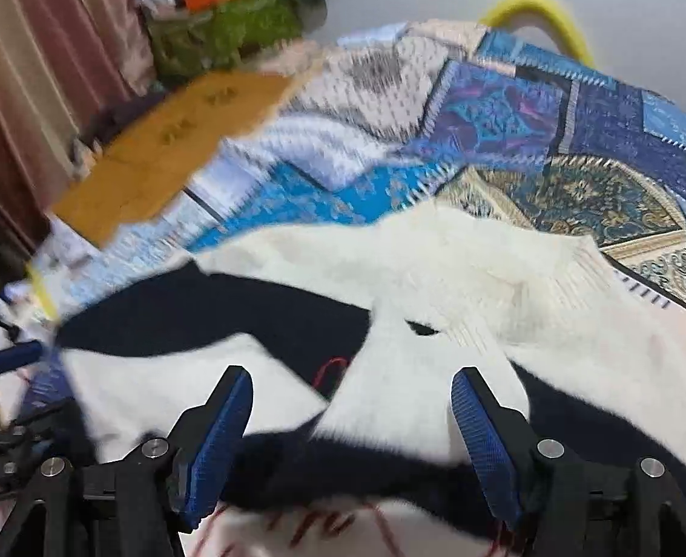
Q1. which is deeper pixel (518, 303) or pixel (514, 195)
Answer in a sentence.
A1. I'd go with pixel (514, 195).

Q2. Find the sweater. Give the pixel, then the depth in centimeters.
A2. (457, 269), 24 centimeters

